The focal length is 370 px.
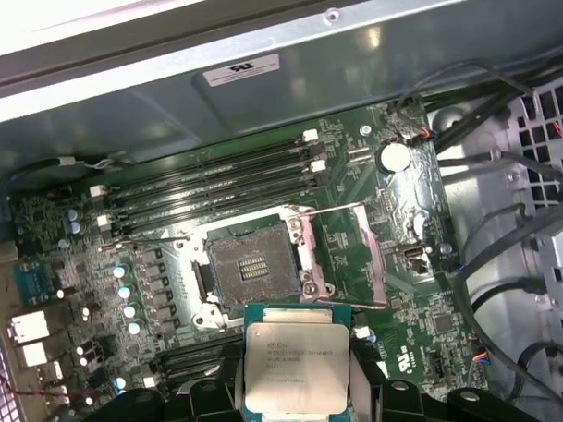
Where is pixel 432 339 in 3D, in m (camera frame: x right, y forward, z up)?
(0.108, 0.260, -0.092)

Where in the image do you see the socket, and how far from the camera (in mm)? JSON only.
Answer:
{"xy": [253, 271], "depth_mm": 256}

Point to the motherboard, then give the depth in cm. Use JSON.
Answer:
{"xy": [410, 311], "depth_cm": 26.0}

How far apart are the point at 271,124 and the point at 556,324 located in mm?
256

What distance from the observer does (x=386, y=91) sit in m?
0.240

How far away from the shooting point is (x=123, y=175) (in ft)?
0.850

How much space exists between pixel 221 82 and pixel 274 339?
0.357 feet

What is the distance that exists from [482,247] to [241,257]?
0.178 meters

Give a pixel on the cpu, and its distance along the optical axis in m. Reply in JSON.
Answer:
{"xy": [295, 375], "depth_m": 0.144}

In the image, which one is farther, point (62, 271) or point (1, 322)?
point (62, 271)

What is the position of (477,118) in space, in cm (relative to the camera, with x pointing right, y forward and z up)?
(14.1, 26.4, 6.6)

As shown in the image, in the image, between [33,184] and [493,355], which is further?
[493,355]

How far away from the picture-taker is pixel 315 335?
145 millimetres

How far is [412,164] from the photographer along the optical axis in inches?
10.17

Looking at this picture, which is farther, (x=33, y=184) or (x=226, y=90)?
(x=33, y=184)

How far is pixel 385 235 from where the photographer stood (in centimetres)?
25.9

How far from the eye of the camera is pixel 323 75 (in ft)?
0.579

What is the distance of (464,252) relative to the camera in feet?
0.891

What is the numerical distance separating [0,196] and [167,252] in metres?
0.107

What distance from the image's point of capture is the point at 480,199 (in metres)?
0.272
